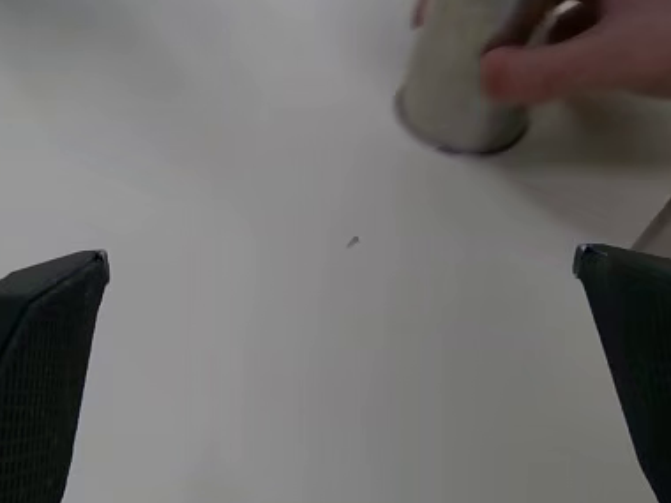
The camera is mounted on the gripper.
[INFO] the surface at (67, 82) z-depth (cm): 30.4
[INFO] depth of the surface at (553, 126) (cm): 31.2
[INFO] true distance the surface at (67, 82) to the surface at (475, 2) (cm): 18.1
